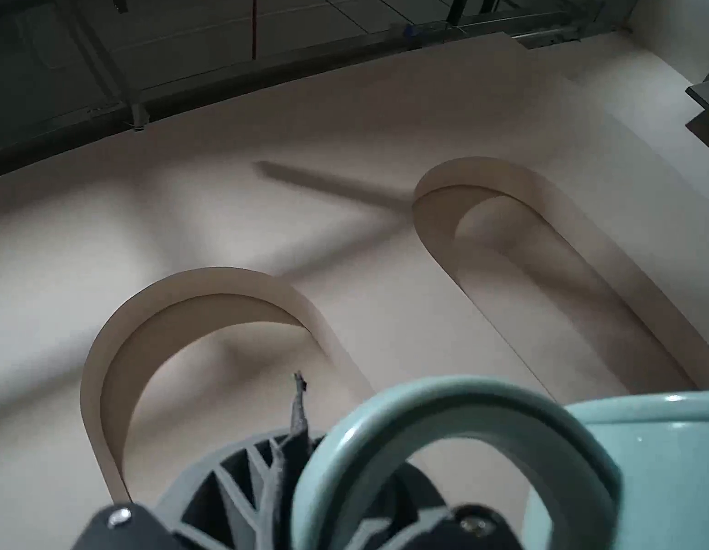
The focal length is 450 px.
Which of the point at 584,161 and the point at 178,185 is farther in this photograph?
the point at 584,161

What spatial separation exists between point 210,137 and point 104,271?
2.542 ft

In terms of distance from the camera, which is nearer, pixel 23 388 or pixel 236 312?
pixel 23 388

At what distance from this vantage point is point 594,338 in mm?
1841

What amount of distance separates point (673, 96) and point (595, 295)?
100.29 inches

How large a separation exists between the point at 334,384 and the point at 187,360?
0.527 meters

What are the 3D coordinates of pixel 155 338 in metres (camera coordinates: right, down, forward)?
(-0.711, 0.223, 1.522)

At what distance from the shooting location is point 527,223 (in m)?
2.156

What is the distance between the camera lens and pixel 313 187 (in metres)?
1.795

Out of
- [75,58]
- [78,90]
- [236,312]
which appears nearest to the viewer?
[236,312]

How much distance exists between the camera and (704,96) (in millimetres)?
3021

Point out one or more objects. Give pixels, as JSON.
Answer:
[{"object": "handle", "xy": [461, 425]}]

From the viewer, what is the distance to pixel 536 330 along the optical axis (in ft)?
5.942

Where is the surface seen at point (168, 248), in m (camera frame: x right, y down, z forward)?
(-0.655, -0.102, 1.521)

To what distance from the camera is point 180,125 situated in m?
1.892

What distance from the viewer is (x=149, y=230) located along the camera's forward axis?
1550 millimetres

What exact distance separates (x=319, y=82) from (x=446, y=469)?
6.075ft

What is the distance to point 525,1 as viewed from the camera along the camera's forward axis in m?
3.837
